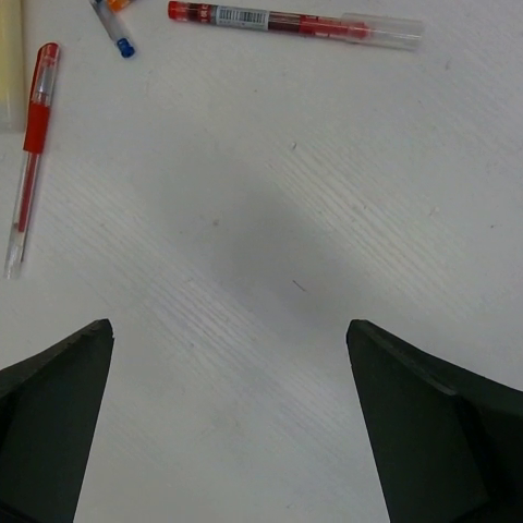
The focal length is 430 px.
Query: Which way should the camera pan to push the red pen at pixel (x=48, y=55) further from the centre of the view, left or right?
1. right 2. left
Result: 1
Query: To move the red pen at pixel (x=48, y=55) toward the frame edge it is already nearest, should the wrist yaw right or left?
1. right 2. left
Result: 1
